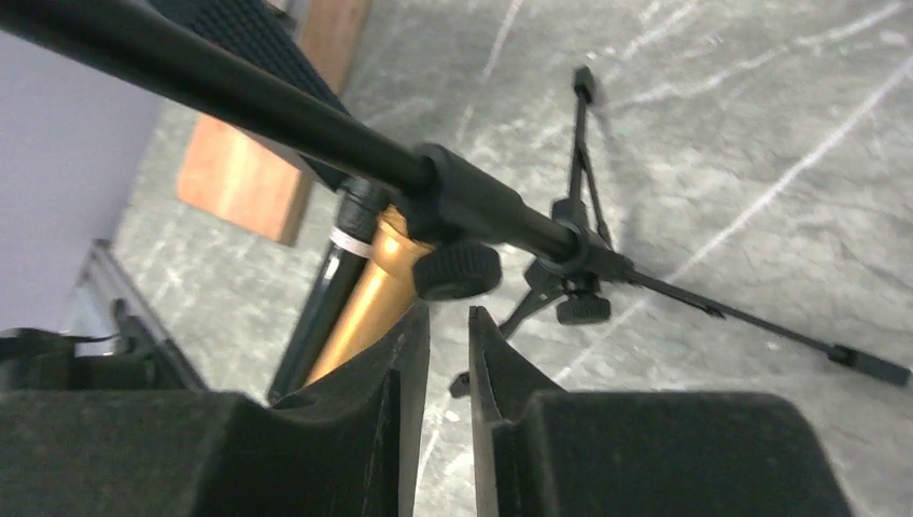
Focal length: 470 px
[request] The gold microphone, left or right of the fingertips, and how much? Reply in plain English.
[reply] The left/right displacement of the gold microphone relative to the tool tip is 4.5 centimeters to the left.
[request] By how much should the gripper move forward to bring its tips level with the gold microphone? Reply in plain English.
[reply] Counting only the direction the gripper points, the gold microphone is ahead of the jaw tips by 8.2 centimeters.
